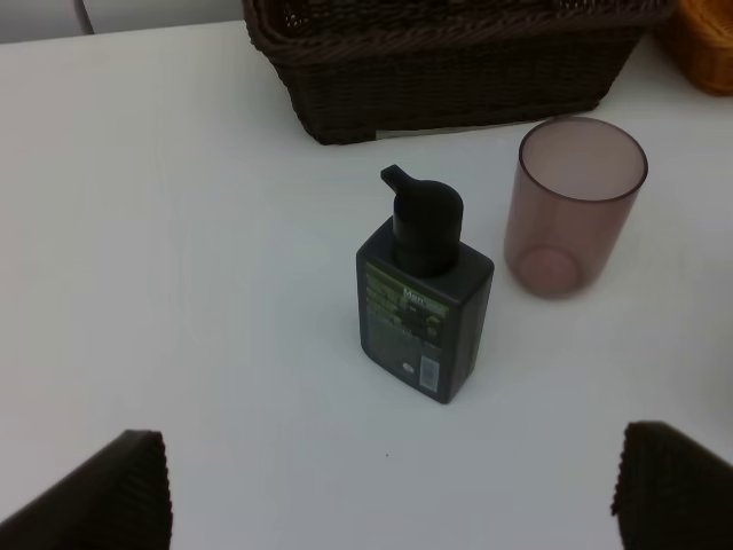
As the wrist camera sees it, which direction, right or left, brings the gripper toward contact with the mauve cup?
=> right
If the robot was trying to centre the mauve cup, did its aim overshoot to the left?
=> yes
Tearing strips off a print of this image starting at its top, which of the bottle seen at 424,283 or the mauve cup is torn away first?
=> the mauve cup
